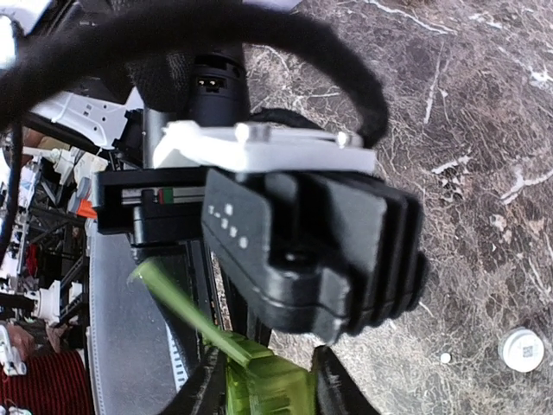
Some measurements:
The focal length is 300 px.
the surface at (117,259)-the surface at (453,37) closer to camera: the surface at (453,37)
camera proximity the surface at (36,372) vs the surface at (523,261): the surface at (523,261)
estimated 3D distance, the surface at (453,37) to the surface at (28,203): 3.69 m
